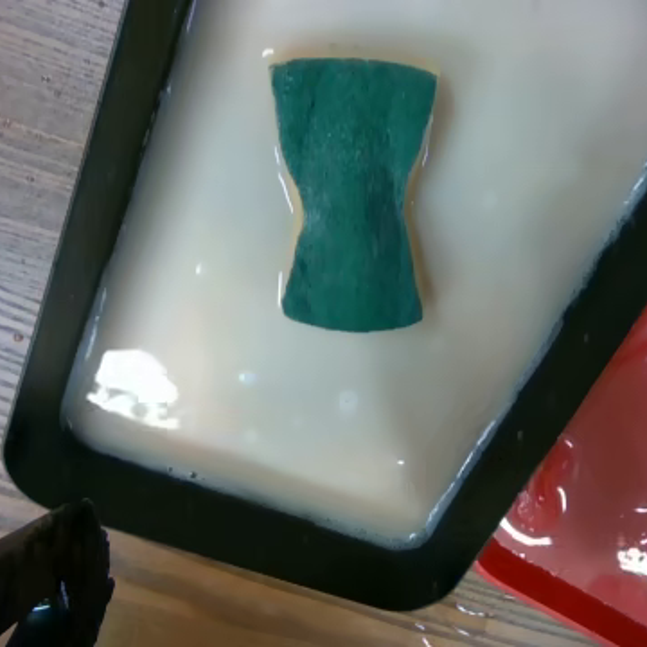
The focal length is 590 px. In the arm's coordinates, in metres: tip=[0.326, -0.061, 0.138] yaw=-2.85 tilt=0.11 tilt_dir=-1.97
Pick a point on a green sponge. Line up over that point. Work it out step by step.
Green sponge: at (353, 189)
Going straight down, the gripper lands at: (373, 286)
Offset right in the picture ≈ -0.007 m
Offset up in the picture ≈ 0.036 m
Picture right, in the arm's axes = (cos(yaw), sin(yaw)) = (cos(-2.85), sin(-2.85)) = (-0.958, -0.287)
Picture up, in the arm's axes = (-sin(yaw), cos(yaw)) = (0.287, -0.958)
Move = offset right × picture right + offset up × picture up = -0.007 × (-0.958, -0.287) + 0.036 × (0.287, -0.958) = (0.017, -0.032) m
Target = tip + move = (0.326, -0.061) + (0.017, -0.032) = (0.343, -0.093) m
Length of the move = √(0.017² + (-0.032)²) = 0.036 m
Lined up before moving (within 0.02 m)? 0.036 ≥ 0.02, so no
